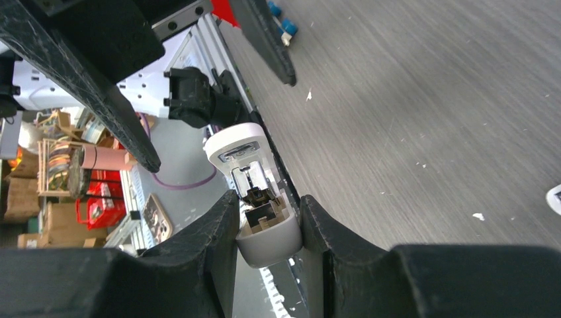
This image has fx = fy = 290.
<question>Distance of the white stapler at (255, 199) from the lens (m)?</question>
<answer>0.136</answer>
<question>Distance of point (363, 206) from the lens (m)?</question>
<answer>0.382</answer>
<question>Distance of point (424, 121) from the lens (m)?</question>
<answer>0.340</answer>
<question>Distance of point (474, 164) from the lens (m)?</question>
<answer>0.303</answer>
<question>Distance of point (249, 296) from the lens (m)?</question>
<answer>0.504</answer>
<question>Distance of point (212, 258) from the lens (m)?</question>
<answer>0.079</answer>
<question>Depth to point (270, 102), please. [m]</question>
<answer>0.516</answer>
